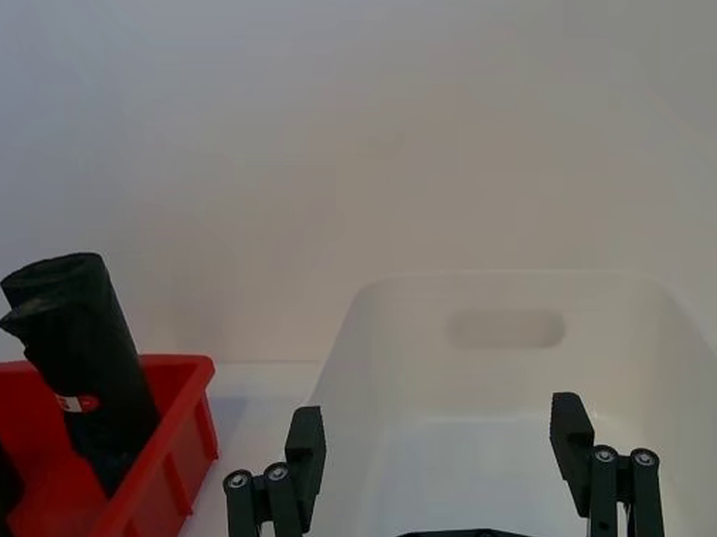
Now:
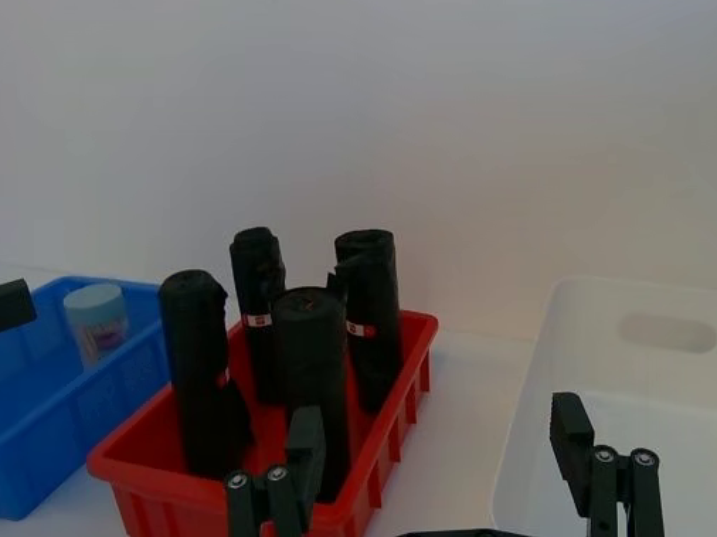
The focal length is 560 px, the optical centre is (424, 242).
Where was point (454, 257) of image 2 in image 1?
[243, 269]
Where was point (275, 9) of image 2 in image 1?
out of view
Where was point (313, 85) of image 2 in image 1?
out of view
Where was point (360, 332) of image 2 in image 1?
[76, 406]
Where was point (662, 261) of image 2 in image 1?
[494, 238]
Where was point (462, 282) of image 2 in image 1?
[260, 300]
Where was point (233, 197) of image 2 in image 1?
out of view
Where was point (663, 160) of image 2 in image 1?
[476, 113]
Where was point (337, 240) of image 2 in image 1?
[8, 278]
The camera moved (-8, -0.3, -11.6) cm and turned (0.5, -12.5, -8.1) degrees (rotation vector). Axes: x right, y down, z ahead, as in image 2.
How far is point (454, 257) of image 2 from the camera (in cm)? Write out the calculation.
In image 1: (243, 269)
Lens distortion: small
With the camera's turn undone = (243, 269) rotated by (-0.5, 12.5, 8.1) degrees = (368, 256)
Shift in x = 368 − 454 = -86 px
Pixels from centre = 368 − 424 = -56 px
Depth = (focal length × move right − pixels from centre × move ahead) / shift = (560 × (-8) − (-56) × (-11.6)) / (-86) = (-4480 − 649.6) / (-86) = -5129.6 / (-86) = 59.6 cm
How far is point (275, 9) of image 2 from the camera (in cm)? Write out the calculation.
In image 1: out of view, so can't triangulate
Depth by eye ≈ 54.6 cm
